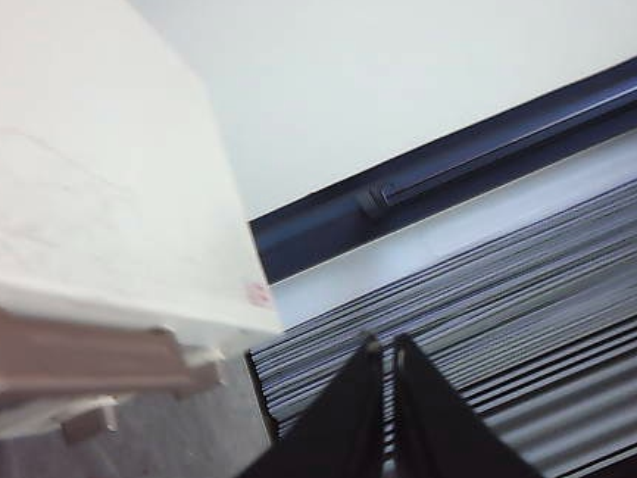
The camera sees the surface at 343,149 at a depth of 146 cm.
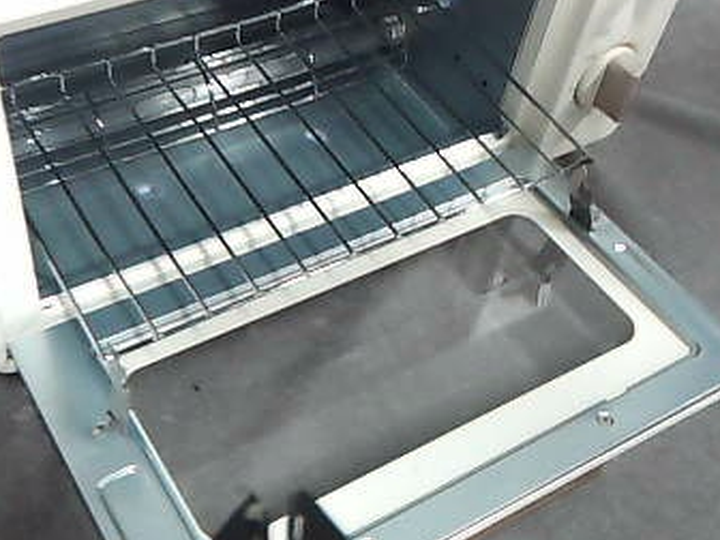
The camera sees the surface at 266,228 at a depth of 44 cm.
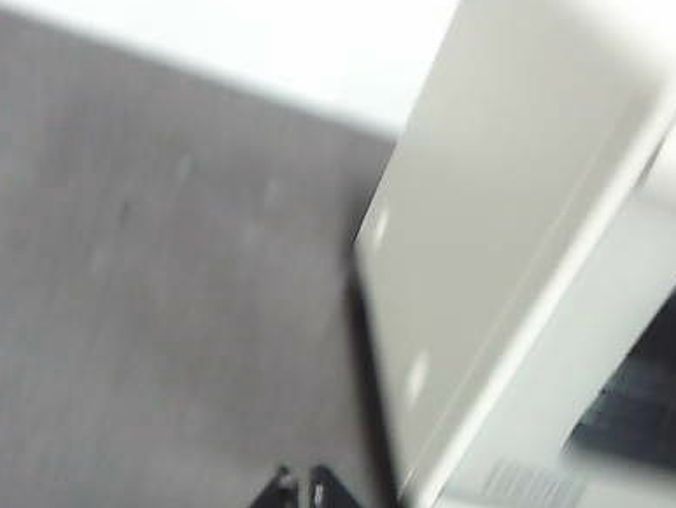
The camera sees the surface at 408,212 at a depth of 39 cm.
